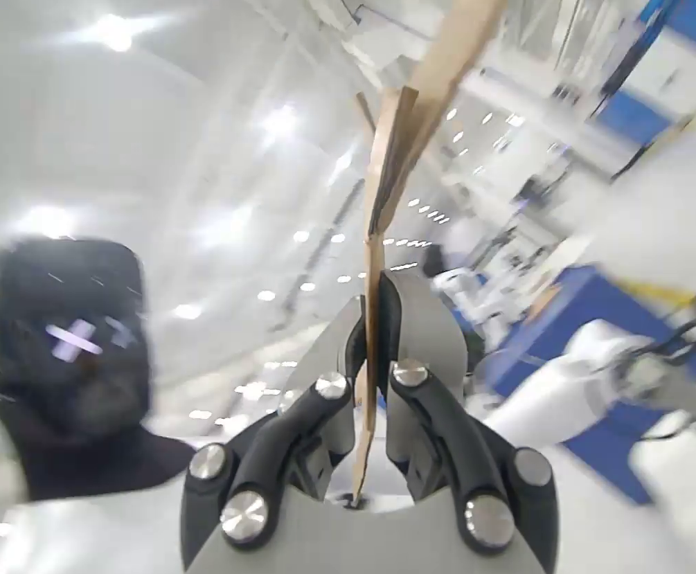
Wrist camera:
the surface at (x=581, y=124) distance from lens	426.6cm.
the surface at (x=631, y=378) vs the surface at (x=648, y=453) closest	The surface at (x=631, y=378).
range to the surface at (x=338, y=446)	8.7cm.
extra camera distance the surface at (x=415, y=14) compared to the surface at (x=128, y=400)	343.1cm.
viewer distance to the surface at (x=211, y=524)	6.3cm.
